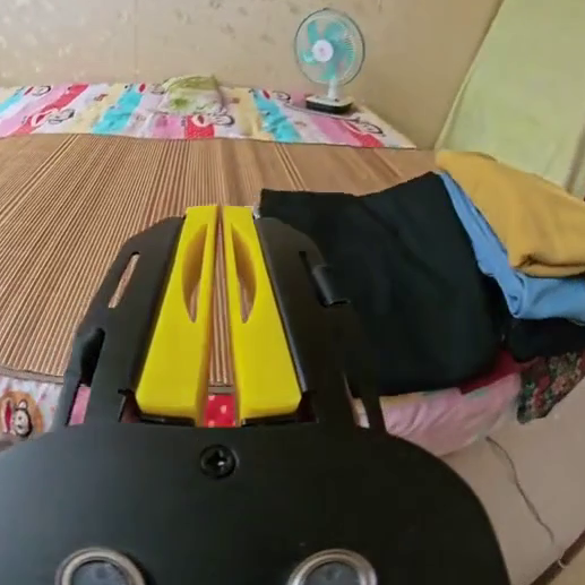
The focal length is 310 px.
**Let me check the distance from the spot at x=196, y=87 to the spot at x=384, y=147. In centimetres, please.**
84.3 cm.

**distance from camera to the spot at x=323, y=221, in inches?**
19.0 in.

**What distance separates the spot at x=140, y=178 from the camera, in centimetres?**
64.6 cm.

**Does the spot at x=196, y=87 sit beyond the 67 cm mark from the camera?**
Yes.

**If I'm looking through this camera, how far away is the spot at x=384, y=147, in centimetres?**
107.3 cm.

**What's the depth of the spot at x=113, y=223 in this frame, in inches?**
20.3 in.

